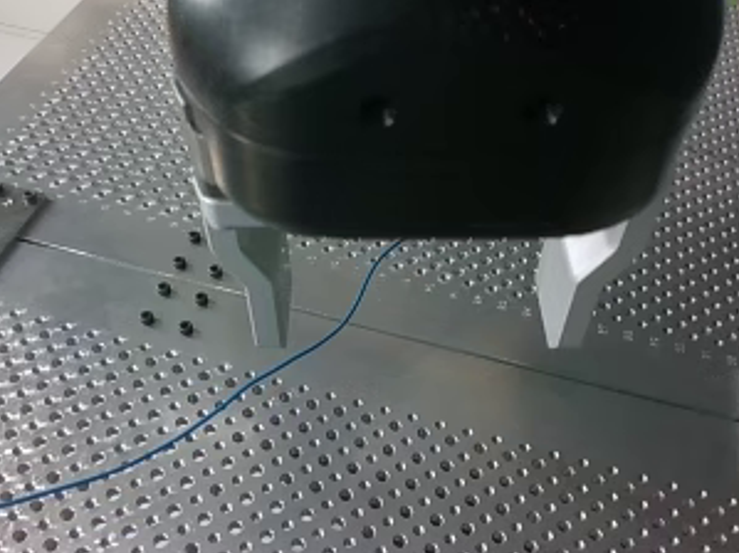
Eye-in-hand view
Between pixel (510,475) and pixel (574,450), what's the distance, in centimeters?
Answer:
My estimate is 5.3 cm.
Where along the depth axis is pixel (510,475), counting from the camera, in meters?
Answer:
It's about 0.500 m away.
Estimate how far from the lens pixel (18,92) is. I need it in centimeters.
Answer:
Pixel (18,92) sits about 72.2 cm away.
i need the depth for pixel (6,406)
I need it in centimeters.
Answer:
The camera is 49.8 cm from pixel (6,406).
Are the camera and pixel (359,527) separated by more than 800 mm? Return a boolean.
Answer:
False
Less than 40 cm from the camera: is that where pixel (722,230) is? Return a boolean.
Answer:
False
